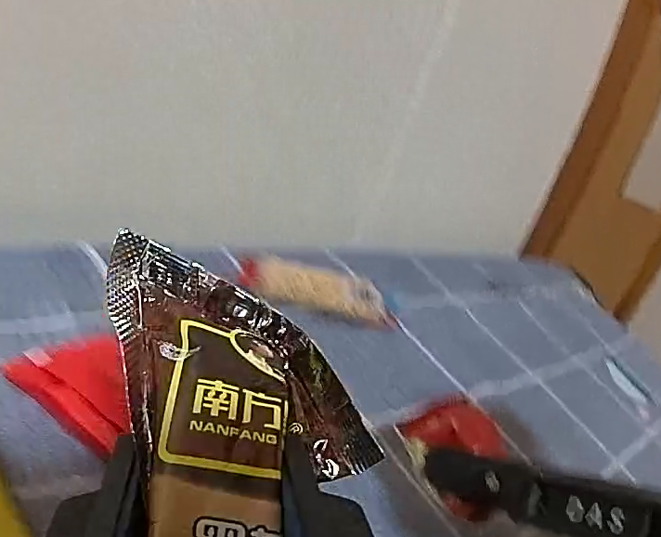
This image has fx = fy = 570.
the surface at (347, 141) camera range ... 50.6 cm.
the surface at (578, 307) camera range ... 67.1 cm.
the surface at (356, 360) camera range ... 36.4 cm.
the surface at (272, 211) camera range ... 49.7 cm.
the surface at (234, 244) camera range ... 49.0 cm.
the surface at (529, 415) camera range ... 39.3 cm.
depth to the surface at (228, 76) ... 39.7 cm.
